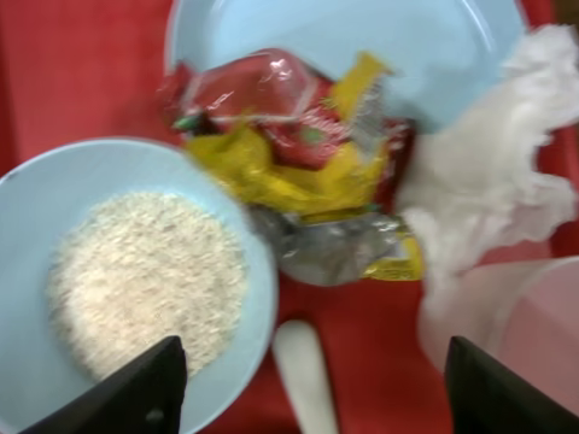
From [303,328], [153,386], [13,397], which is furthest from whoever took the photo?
[303,328]

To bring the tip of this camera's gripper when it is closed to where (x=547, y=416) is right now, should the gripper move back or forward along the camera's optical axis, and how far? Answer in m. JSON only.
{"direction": "back", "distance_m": 0.039}

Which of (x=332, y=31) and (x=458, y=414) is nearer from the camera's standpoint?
(x=458, y=414)

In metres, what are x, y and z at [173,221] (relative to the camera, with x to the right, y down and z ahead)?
(-0.057, 0.002, 0.197)

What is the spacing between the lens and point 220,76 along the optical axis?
16.9 centimetres

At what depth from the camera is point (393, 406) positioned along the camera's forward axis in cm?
20.2

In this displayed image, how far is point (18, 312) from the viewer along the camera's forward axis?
17.2 cm

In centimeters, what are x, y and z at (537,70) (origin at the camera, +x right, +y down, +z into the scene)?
(10.2, -6.0, 15.3)

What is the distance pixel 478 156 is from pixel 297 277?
0.291 ft

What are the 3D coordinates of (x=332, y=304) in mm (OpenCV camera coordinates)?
(23, 46, 203)

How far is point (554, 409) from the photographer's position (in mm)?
58

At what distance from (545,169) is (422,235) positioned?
0.101 m

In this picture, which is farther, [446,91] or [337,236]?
[446,91]

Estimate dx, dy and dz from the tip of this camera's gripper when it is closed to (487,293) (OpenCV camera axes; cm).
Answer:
(6.8, -0.5, 4.7)

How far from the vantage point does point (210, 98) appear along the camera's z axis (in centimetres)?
16.9

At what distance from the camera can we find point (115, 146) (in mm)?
155

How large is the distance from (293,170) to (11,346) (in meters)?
0.135

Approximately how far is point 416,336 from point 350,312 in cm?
3.9

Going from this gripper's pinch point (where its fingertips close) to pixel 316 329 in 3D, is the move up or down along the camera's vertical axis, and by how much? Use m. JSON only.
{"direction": "down", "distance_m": 0.024}

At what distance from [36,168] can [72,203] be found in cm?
2.8

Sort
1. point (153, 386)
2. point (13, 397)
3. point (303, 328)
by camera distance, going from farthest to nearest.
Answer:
point (303, 328) > point (13, 397) > point (153, 386)

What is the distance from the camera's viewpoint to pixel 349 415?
0.200 meters

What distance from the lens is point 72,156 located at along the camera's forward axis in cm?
15.7

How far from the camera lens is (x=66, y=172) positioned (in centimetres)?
16.4

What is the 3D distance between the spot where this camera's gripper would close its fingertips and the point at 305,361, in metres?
0.105

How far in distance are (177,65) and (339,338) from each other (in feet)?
0.500

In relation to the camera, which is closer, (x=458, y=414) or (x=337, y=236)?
(x=458, y=414)
